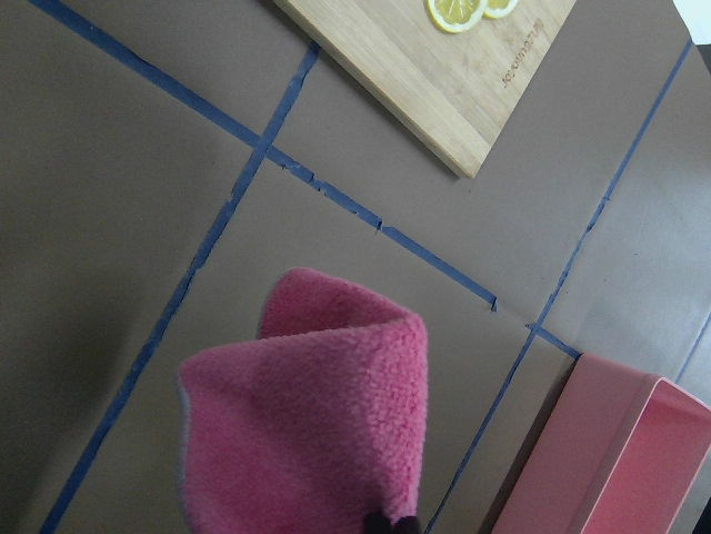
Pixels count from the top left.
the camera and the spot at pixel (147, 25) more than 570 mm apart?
Nope
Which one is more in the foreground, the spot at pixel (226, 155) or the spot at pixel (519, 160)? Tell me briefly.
The spot at pixel (226, 155) is closer to the camera.
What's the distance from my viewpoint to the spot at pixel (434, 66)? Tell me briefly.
Roughly 423 mm from the viewpoint.
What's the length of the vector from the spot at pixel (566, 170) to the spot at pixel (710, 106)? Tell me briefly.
~291 mm
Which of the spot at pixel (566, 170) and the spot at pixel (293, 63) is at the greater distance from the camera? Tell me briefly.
The spot at pixel (566, 170) is further.
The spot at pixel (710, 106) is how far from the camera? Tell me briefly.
Looks like 682 mm.
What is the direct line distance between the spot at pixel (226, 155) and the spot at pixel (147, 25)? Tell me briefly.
My estimate is 93 mm.
